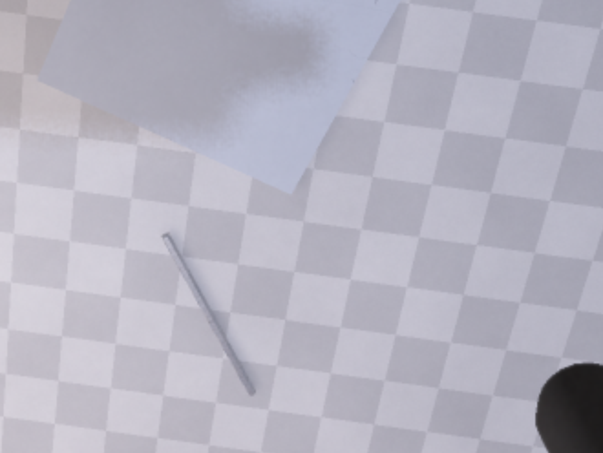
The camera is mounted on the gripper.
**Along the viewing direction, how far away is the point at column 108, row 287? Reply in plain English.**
The z-distance from the camera to the point at column 108, row 287 is 405 millimetres.

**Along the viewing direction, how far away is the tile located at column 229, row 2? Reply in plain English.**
The z-distance from the camera to the tile located at column 229, row 2 is 354 millimetres.

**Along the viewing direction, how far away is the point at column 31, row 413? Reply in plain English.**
The z-distance from the camera to the point at column 31, row 413 is 430 millimetres.

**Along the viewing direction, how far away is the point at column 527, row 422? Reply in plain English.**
The z-distance from the camera to the point at column 527, row 422 is 438 millimetres.

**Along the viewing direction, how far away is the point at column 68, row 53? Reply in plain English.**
The z-distance from the camera to the point at column 68, row 53 is 360 millimetres.

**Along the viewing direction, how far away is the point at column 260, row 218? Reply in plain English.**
The z-distance from the camera to the point at column 260, row 218 is 394 millimetres.

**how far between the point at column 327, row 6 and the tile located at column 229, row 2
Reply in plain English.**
Between the point at column 327, row 6 and the tile located at column 229, row 2, the distance is 32 millimetres.

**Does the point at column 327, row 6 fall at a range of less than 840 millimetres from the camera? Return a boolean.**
true

